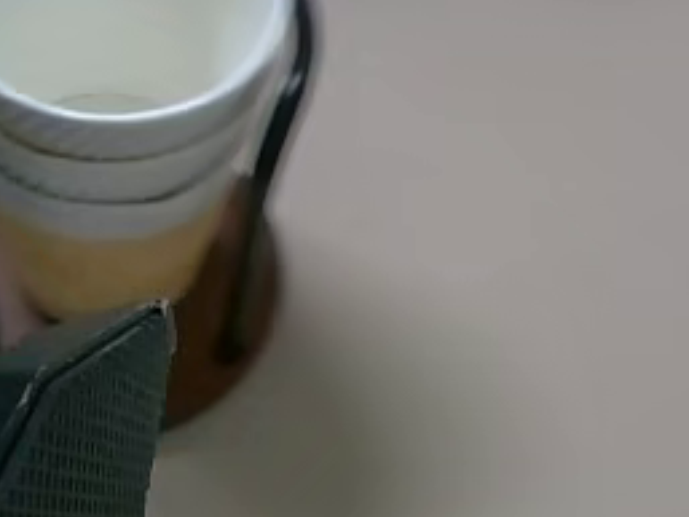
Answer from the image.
Let me know the depth of point 478,504.
A: 0.32 m
B: 0.66 m
C: 1.38 m
D: 2.86 m
A

What's the range from the camera to point 148,371?
A: 0.05 m
B: 0.10 m
C: 0.01 m
D: 0.02 m
B

Give the 3D distance separating point 296,290 and point 79,140.
A: 0.14 m
B: 0.47 m
C: 0.26 m
A

